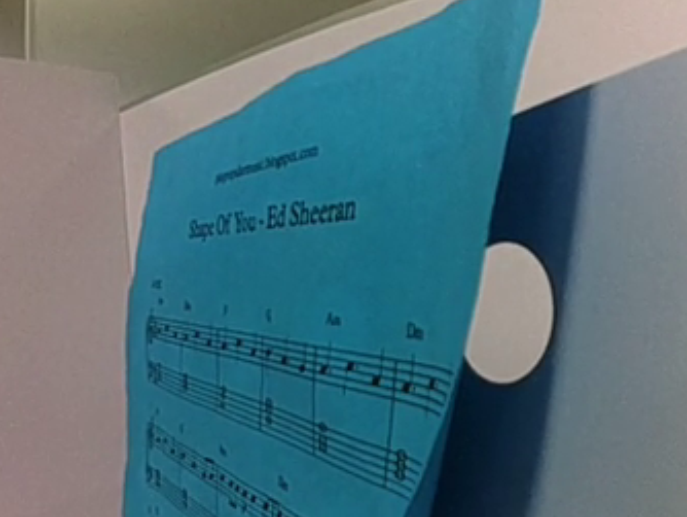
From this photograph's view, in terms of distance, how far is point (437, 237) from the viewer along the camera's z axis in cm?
10.9

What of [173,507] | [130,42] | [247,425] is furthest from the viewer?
[130,42]

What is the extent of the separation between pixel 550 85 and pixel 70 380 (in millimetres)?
562

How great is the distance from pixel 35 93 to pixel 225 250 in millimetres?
660

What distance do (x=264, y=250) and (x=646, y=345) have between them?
9.5cm

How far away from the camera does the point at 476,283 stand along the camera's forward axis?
10.1 cm

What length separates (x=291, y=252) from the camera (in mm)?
144

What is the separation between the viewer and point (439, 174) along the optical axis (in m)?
0.11

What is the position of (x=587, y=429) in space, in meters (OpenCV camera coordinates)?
(0.030, 0.021, 0.082)

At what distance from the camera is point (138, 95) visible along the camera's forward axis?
0.89 meters

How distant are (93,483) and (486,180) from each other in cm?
73.4

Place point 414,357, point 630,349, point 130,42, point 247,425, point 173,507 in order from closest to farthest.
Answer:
point 630,349 < point 414,357 < point 247,425 < point 173,507 < point 130,42

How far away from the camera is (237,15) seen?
2.546ft

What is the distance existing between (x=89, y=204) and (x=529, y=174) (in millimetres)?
746

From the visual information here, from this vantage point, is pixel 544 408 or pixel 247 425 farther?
pixel 247 425

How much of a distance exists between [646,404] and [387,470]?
47 mm

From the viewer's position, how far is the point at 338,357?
0.12 meters

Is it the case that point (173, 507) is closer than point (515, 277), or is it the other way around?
point (515, 277)

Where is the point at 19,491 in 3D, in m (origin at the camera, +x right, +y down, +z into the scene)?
(-0.335, 0.231, 0.647)

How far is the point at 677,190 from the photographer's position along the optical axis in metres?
0.07

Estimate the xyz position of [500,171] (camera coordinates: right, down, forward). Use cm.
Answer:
(2.2, -1.3, 9.9)

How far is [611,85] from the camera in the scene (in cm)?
8.3

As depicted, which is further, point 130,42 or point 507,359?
point 130,42
